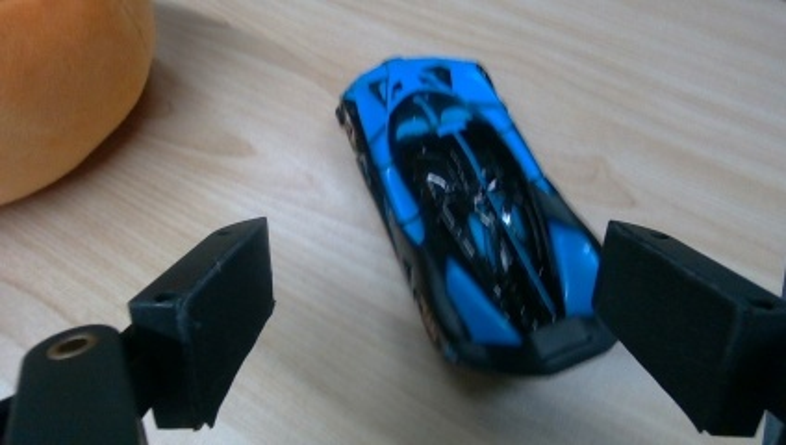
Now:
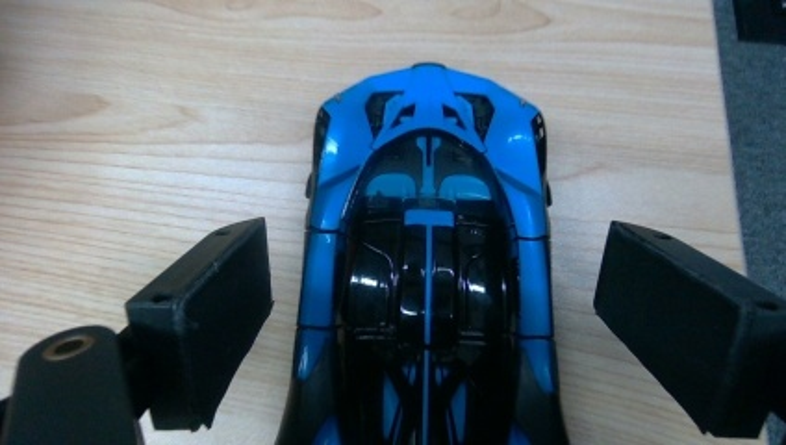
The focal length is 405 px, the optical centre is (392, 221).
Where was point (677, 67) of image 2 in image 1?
hidden
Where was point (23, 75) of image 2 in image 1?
[202, 109]
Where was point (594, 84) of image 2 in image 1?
hidden
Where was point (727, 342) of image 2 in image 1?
on the gripper
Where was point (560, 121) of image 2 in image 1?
hidden
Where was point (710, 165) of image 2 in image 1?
hidden
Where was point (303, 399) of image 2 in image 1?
moved
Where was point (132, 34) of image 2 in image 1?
[291, 102]
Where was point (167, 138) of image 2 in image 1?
[291, 197]
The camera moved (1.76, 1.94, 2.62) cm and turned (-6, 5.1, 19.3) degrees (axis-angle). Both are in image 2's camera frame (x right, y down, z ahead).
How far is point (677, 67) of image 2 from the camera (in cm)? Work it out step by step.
In image 1: hidden, so can't triangulate
Depth ≈ 14.6 cm
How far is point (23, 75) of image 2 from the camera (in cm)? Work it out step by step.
In image 1: (202, 109)
Lens distortion: small
With the camera's turn undone = (202, 109) rotated by (6, -5.1, -19.3) degrees = (114, 138)
Shift in x = 114 - 23 = 91 px
Pixels from centre = 114 - 392 = -278 px
Depth = (focal length × move right - pixels from centre × move ahead) / shift = (405 × 1.76 - (-278) × 2.62) / 91 = (712.8 - (-728.36)) / 91 = 1441.16 / 91 = 15.8 cm
